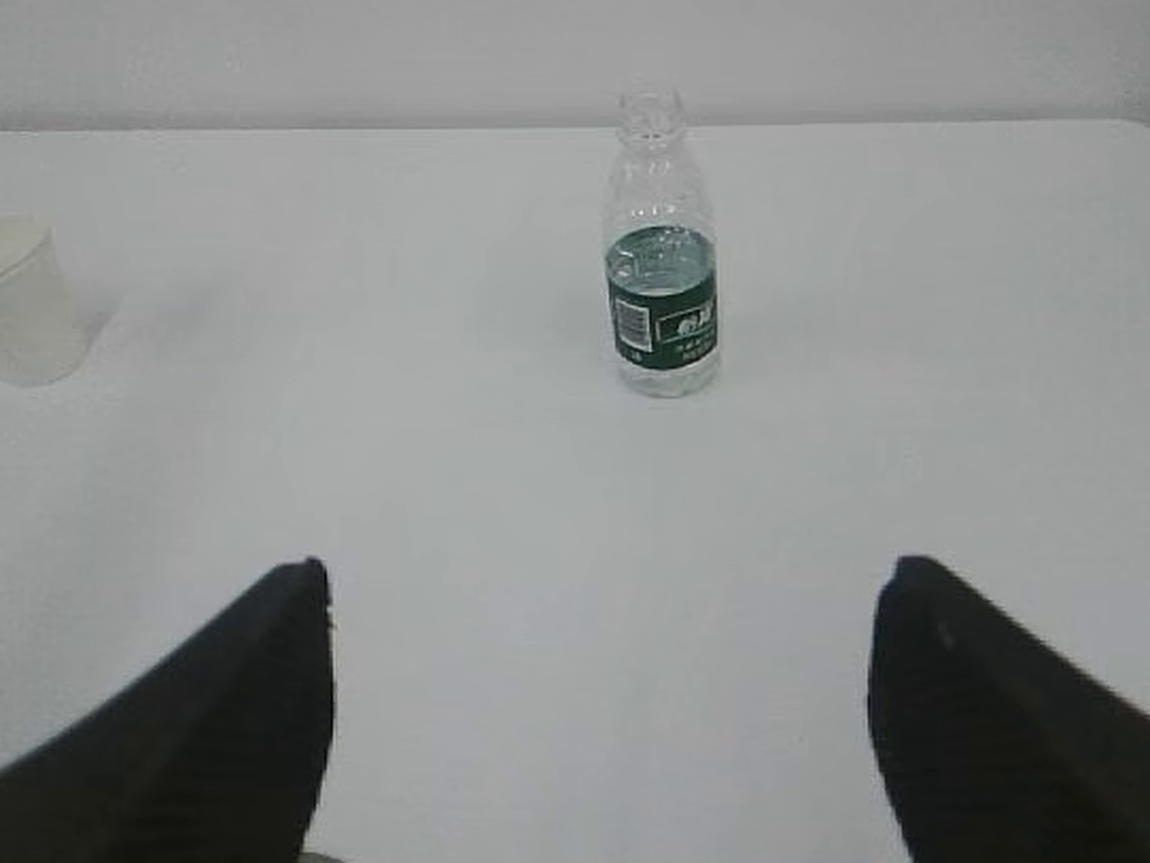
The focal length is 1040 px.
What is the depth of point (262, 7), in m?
0.791
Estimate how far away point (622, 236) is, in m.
0.533
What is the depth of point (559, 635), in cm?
47.7
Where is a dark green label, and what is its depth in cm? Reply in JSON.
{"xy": [663, 333], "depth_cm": 55.7}
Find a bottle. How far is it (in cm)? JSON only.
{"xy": [656, 221], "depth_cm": 52.2}
